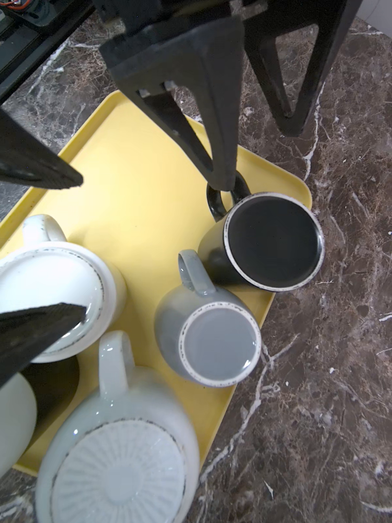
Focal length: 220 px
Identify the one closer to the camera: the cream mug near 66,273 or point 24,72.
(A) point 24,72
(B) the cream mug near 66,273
B
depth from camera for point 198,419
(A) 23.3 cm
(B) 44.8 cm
A
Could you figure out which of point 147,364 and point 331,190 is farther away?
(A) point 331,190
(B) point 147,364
A
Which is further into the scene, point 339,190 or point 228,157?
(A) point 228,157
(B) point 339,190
B
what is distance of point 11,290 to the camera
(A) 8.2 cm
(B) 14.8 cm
B
